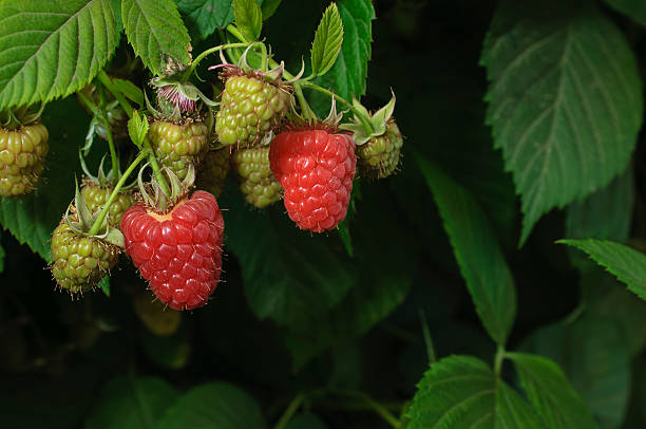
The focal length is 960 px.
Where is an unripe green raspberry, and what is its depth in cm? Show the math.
Position in the image: (249, 110)
Endpoints: (219, 138), (278, 86)
Apparent size = √((278 - 219)² + (138 - 86)²) = 79 px
True size ≈ 1.6 cm
Depth = focal length · true size / apparent size = 960 · 1.6 / 79 = 19.4 cm
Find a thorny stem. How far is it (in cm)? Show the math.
Position in the image: (116, 192)
Endpoints: (90, 235), (143, 150)
Apparent size = √((143 - 90)² + (235 - 150)²) = 100 px
True size ≈ 2.0 cm
Depth = focal length · true size / apparent size = 960 · 2.0 / 100 = 19.2 cm
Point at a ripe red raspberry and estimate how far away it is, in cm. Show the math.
Position in the image: (177, 248)
Endpoints: (167, 211), (193, 308)
Apparent size = √((193 - 167)² + (308 - 211)²) = 100 px
True size ≈ 2.1 cm
Depth = focal length · true size / apparent size = 960 · 2.1 / 100 = 20.2 cm
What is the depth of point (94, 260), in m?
0.196
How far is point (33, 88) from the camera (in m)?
0.191
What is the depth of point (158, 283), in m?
0.201
